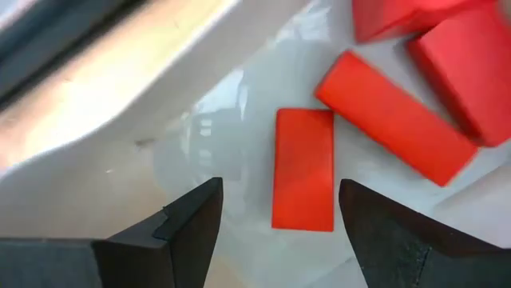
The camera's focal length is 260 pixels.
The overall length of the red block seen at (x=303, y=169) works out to 6.3cm.
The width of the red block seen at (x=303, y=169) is 3.0cm.
